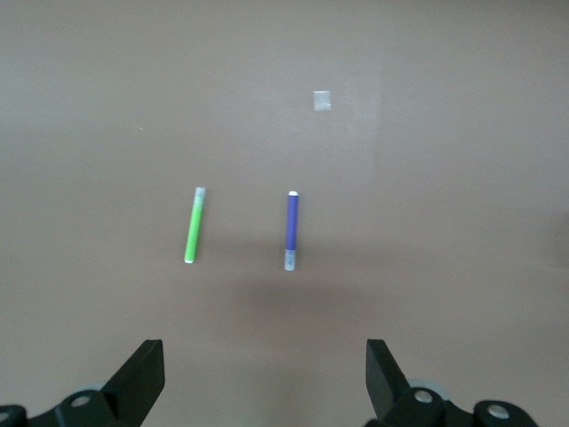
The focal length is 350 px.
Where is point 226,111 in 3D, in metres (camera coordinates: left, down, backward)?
(0.097, -0.169, -0.549)

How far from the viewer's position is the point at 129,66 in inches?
21.59

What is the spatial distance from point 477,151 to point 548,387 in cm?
42.4

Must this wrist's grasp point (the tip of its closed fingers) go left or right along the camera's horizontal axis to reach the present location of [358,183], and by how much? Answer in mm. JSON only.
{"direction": "right", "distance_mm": 125}

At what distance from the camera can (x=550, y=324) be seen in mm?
568

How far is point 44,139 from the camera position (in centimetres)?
57.9

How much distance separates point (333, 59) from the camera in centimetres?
52.3

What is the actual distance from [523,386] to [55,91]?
934 mm

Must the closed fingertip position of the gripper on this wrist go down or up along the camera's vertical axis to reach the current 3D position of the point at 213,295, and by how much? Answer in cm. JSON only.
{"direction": "down", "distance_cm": 7.4}

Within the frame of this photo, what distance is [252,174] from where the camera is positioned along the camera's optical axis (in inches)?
22.23

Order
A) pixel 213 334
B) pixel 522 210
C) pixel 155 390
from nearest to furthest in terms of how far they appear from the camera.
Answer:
pixel 155 390 → pixel 522 210 → pixel 213 334

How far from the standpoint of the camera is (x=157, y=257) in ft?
1.96

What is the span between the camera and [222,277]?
23.40 inches

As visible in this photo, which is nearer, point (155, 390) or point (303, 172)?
point (155, 390)

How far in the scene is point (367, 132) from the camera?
53.9cm

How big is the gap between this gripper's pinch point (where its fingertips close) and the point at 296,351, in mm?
477

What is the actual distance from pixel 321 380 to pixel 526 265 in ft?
1.30

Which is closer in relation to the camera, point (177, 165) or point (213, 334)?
point (177, 165)

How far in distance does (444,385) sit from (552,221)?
0.33 m

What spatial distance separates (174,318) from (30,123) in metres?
0.41

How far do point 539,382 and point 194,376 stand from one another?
0.60 metres

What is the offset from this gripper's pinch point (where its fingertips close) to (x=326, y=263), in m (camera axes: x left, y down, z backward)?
(-0.076, 0.015, -0.414)

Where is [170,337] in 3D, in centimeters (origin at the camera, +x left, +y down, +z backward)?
(21.1, 21.6, -61.7)

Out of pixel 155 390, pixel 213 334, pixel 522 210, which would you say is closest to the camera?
pixel 155 390

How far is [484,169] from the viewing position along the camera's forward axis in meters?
0.54

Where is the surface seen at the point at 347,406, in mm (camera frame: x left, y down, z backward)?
(-108, 341, -618)

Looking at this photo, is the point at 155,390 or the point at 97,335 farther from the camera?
the point at 97,335
